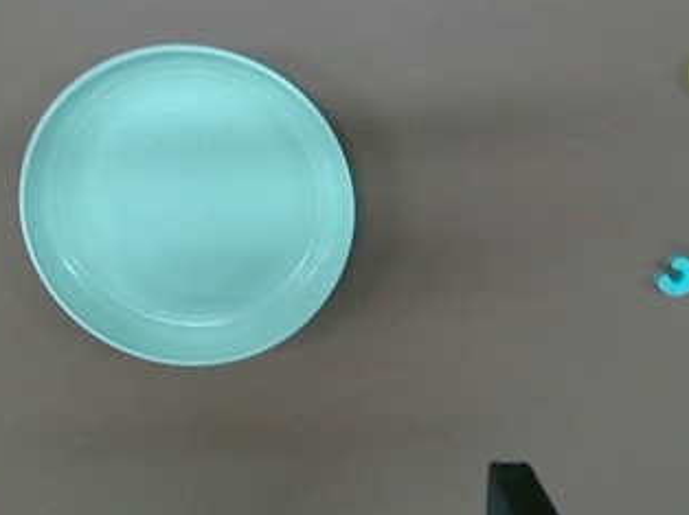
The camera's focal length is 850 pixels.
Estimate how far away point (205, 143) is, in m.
0.511
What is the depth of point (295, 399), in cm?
55.6
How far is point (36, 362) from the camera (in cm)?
55.4
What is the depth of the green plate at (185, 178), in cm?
50.1
